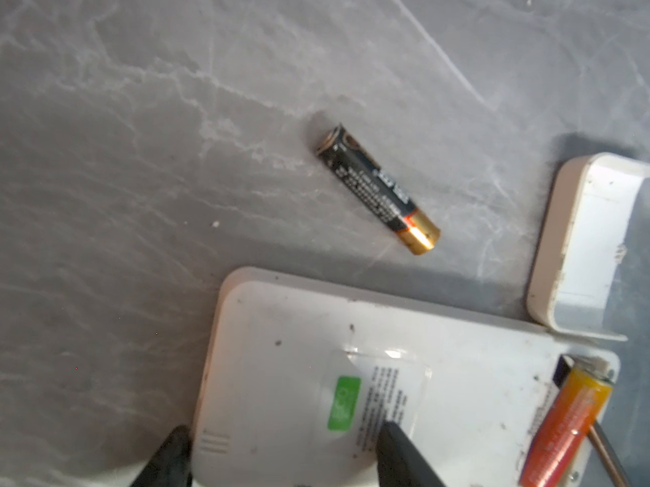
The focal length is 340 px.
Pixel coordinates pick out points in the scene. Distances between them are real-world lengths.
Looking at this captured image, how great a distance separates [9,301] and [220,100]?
0.074m

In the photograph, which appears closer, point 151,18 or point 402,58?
point 151,18

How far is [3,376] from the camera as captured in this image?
81 millimetres

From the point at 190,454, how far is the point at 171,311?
1.37 inches

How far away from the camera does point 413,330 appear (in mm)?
95

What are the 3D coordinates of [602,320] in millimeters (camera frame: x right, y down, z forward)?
(104, 28, 143)

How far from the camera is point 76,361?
0.283 feet

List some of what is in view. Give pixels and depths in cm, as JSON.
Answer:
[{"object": "red-orange battery", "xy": [565, 430], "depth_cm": 11.6}, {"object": "remote", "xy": [337, 372], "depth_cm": 8.9}, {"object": "table", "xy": [22, 215], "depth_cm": 7.8}]

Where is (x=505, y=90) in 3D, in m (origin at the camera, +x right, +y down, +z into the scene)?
(0.056, -0.045, 0.116)

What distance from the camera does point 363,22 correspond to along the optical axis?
9.9 centimetres

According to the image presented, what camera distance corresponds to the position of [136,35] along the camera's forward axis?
82 mm

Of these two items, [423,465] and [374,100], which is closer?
[423,465]

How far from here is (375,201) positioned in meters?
0.099

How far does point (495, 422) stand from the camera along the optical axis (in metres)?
0.111

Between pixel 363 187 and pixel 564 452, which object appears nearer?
pixel 363 187

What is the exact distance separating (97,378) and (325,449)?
0.216ft

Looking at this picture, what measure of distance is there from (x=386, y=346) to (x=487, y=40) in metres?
0.092

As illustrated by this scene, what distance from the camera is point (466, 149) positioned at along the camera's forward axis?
0.376ft
